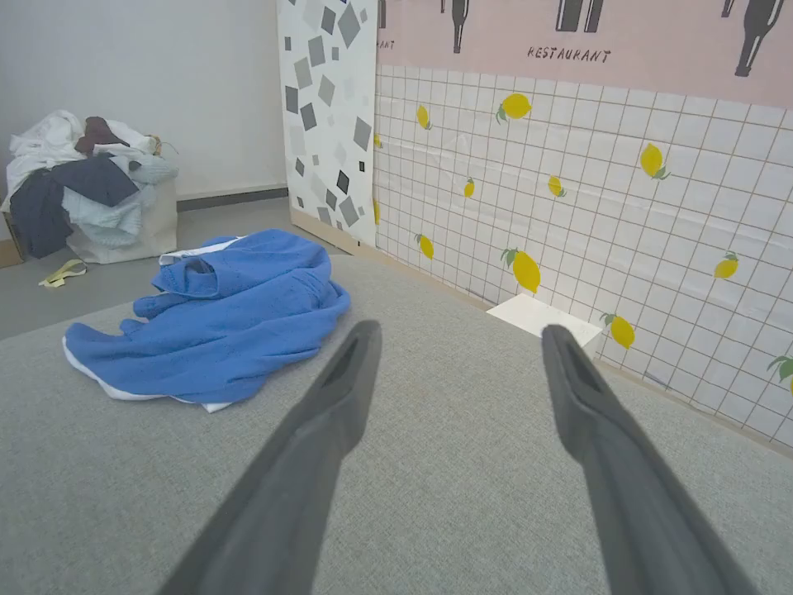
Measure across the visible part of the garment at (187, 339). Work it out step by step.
Real size ≈ 23.7 cm
Edges: (107, 393), (324, 249)
Size in pixels = √((324 - 107)² + (393 - 249)²) = 260 px
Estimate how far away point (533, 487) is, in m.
0.259
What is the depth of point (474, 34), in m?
0.901
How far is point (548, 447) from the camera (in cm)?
29.1
